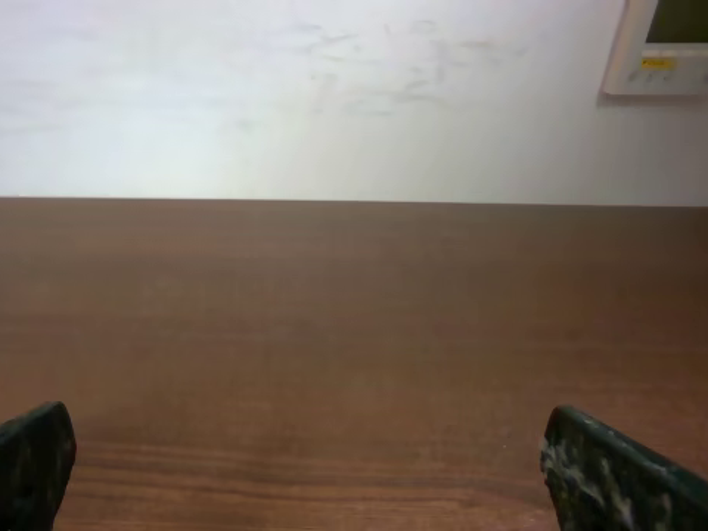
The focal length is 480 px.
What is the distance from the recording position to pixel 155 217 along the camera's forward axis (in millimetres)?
567

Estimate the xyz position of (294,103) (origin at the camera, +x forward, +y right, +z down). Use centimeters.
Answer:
(57.0, -7.3, -19.4)

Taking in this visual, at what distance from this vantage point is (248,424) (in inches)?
12.14

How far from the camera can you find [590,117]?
608 mm

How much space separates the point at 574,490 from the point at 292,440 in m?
0.235

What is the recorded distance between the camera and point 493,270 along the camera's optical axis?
499 mm

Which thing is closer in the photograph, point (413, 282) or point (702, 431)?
point (702, 431)

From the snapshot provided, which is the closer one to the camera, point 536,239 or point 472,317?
point 472,317

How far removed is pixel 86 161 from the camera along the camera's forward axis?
582 millimetres

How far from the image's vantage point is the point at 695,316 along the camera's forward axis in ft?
1.473

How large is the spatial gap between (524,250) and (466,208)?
0.118 metres

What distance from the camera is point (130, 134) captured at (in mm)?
570

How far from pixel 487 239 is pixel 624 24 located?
0.278 m

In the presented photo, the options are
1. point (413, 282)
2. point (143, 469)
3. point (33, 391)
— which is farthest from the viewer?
point (413, 282)

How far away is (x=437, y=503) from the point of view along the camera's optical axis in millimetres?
270

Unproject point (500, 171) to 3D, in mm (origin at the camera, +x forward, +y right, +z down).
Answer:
(635, 187, -121)

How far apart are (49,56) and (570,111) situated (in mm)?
621

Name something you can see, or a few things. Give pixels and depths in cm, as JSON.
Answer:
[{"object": "pale wall", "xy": [283, 89], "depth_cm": 56.1}, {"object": "small white panel", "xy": [698, 46], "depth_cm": 56.9}]
